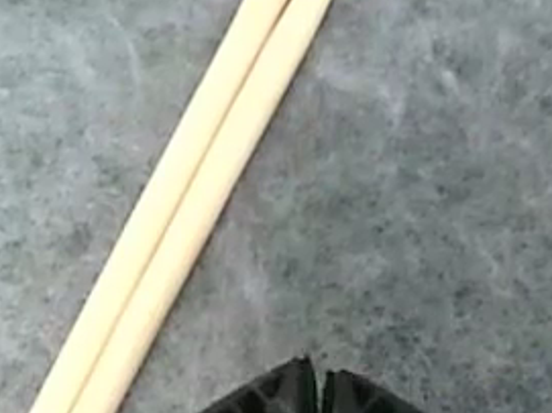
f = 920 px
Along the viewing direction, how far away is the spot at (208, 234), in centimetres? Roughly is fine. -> The z-distance from the camera to the spot at (208, 234) is 14 centimetres.
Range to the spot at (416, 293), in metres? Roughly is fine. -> The distance from the camera to the spot at (416, 293) is 0.13 metres.
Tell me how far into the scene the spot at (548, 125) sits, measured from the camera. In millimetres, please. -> From the lens, the spot at (548, 125) is about 132 millimetres away.
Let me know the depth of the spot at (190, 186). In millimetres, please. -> In this image, the depth of the spot at (190, 186) is roughly 138 millimetres.
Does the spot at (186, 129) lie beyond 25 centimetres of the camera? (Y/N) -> N
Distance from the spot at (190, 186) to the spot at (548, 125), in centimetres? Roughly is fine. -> Going straight from the spot at (548, 125) to the spot at (190, 186) covers 5 centimetres.
